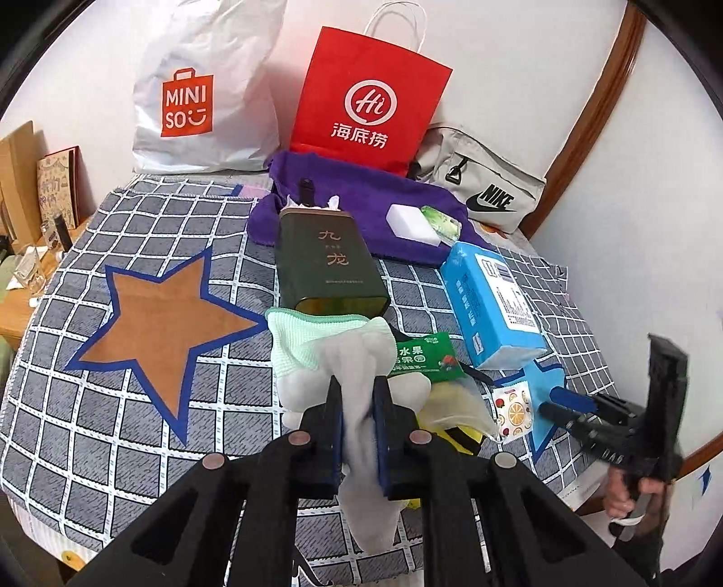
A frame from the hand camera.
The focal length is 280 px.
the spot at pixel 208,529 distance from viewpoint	0.04 meters.
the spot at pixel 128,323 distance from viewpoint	0.19 meters.
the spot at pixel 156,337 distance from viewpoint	0.19 meters.
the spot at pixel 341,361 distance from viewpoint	0.13 meters.
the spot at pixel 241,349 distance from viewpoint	0.22 meters.
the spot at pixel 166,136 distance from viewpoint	0.27 meters.
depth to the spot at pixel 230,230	0.30 meters.
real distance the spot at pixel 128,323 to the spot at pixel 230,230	0.16 meters.
